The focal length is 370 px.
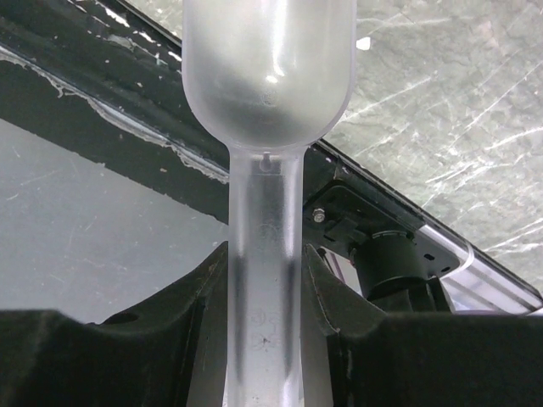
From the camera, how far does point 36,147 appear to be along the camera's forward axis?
288 mm

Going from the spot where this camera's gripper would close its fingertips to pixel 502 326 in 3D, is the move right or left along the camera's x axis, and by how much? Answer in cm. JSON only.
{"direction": "right", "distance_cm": 2.3}

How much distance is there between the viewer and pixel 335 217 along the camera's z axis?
34.7cm

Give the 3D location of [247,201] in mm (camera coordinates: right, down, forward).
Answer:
(-8, -1, 121)

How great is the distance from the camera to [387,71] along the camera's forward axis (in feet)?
0.851

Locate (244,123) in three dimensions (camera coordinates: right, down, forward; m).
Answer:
(-0.008, -0.025, 0.115)

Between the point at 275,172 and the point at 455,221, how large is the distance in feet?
1.028

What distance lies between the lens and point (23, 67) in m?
0.244

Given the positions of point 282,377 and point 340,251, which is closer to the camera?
point 282,377

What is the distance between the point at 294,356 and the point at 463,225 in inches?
12.39

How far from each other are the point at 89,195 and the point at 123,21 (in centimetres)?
15.6

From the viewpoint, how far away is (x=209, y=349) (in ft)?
0.290

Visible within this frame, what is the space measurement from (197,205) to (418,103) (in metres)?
0.204

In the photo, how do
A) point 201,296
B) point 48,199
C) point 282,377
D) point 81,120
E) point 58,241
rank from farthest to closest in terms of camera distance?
point 58,241
point 48,199
point 81,120
point 282,377
point 201,296

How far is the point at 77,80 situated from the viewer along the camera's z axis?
25.4cm

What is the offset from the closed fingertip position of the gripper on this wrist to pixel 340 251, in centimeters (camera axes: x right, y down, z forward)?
(7.3, 3.1, 22.9)

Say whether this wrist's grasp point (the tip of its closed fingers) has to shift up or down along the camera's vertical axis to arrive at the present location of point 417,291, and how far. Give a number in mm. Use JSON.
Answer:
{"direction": "down", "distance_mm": 49}

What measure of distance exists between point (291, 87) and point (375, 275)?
0.824 feet

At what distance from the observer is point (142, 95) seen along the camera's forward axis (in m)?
0.265

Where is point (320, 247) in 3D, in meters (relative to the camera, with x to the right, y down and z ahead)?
(0.050, 0.045, 0.376)

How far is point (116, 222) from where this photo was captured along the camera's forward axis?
34.7 cm

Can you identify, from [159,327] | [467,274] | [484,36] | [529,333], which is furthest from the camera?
[467,274]

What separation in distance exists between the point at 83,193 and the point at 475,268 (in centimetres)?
42.4

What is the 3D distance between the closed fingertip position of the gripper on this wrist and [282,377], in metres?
0.049

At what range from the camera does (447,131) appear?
0.295m

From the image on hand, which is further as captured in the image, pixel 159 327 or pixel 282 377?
pixel 282 377

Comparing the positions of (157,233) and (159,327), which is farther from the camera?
(157,233)
